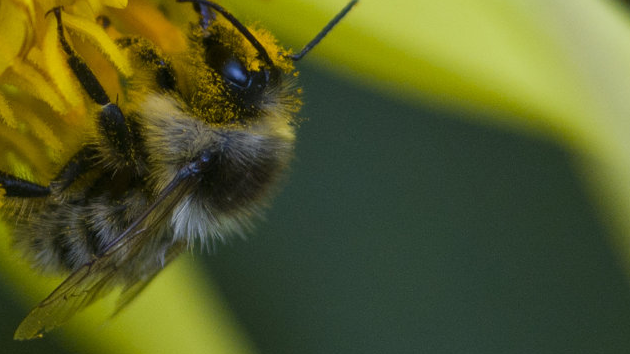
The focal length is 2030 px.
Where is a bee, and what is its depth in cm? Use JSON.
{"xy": [153, 159], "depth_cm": 6.2}
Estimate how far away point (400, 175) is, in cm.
8.9
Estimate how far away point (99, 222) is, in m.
0.06
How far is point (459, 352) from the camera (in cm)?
8.8
